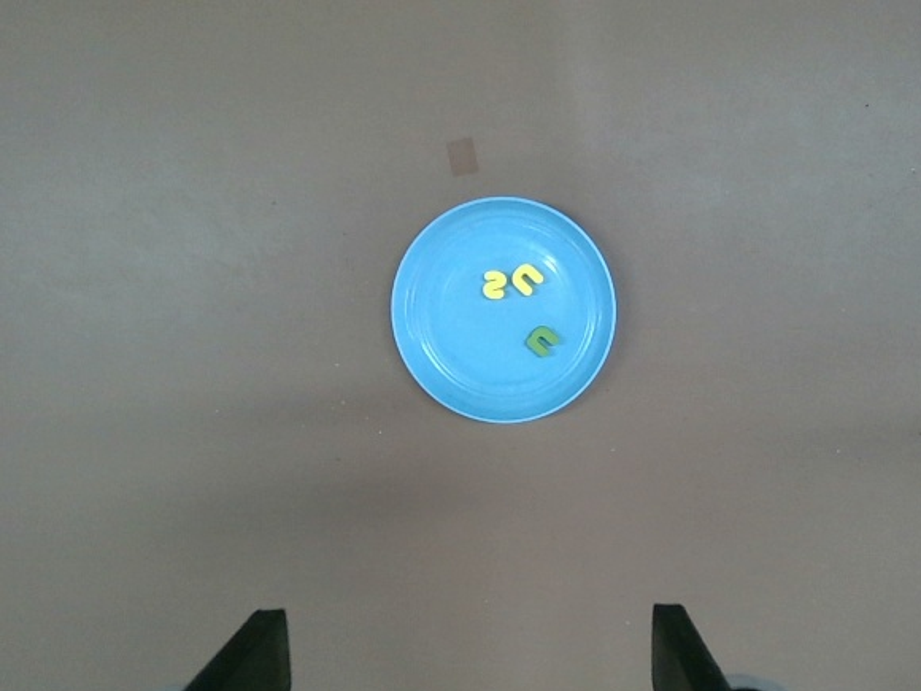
The blue plate located at [502, 356] width?
(1) 0.196 metres
(2) 0.374 metres
(1)

Compute the depth of the blue plate located at [502, 356] in camera coordinates.
(1) 1.087 metres
(2) 0.563 metres
(2)

